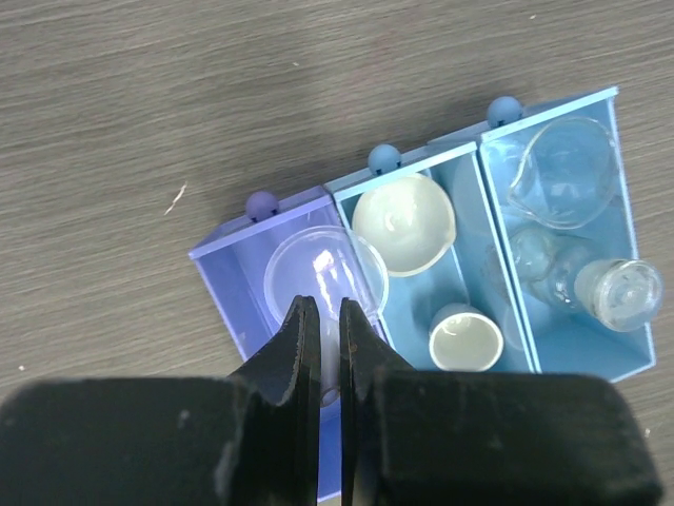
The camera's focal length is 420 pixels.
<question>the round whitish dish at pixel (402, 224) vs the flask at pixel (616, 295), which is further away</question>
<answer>Probably the round whitish dish.</answer>
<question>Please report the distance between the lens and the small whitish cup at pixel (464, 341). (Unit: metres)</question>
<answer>Roughly 0.266 m from the viewpoint.</answer>
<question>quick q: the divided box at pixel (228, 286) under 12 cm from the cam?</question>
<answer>No.</answer>
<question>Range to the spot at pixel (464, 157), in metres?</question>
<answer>Depth: 0.209 m.</answer>
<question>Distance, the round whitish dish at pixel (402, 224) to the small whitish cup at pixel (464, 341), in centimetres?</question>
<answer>Estimated: 8.6 cm.</answer>
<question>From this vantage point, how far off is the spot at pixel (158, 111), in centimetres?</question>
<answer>Roughly 25.0 cm.</answer>
